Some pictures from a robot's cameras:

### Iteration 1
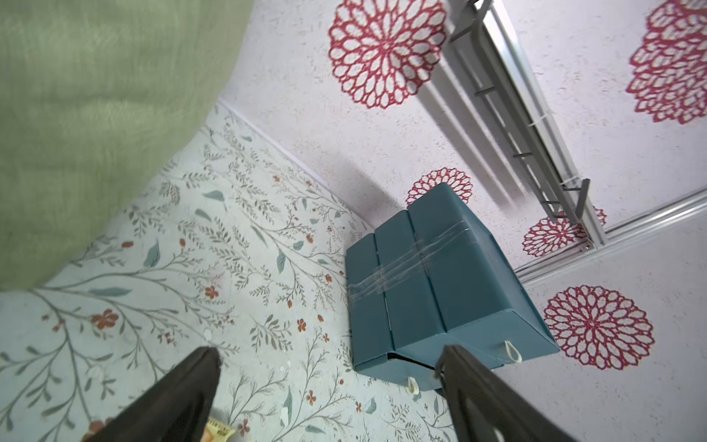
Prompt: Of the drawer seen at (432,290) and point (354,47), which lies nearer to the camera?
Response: drawer seen at (432,290)


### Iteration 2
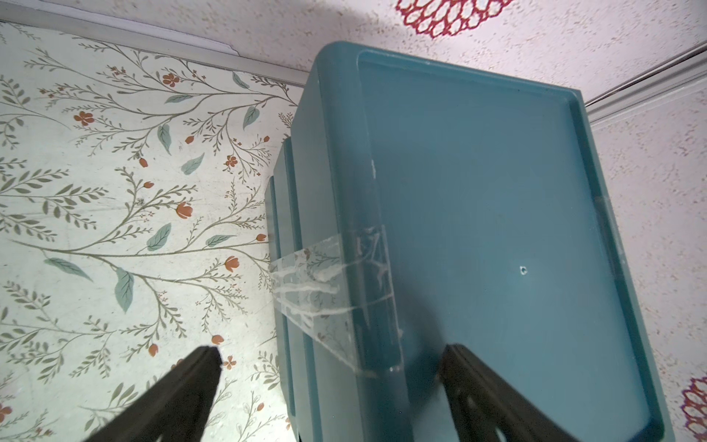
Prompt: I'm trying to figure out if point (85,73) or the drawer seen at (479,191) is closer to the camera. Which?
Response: drawer seen at (479,191)

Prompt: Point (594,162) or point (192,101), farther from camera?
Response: point (192,101)

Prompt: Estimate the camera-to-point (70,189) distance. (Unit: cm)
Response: 23.7

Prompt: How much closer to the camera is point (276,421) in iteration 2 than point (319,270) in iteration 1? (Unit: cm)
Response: 15.4

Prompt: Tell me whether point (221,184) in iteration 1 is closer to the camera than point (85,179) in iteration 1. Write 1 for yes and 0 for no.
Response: 0

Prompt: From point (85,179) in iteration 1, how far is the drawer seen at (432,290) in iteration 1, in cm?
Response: 35.3

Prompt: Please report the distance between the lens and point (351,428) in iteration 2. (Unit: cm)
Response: 9.2

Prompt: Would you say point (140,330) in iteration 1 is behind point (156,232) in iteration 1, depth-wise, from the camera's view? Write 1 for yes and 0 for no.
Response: 0

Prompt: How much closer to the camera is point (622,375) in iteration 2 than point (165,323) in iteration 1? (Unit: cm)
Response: 9.8

